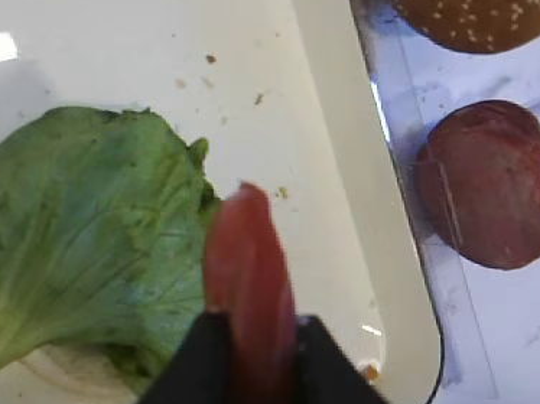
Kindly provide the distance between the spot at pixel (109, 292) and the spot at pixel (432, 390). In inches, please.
around 6.2 in

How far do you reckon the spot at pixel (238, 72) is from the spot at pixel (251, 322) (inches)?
around 7.4 in

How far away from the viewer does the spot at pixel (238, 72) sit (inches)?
around 11.0 in

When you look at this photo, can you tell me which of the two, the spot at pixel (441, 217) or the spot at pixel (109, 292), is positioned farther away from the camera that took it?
the spot at pixel (441, 217)

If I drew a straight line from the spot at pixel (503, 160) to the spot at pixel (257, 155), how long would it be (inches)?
around 3.8 in

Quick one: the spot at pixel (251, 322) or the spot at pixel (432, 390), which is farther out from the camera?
the spot at pixel (432, 390)

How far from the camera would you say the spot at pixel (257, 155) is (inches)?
around 11.1 in

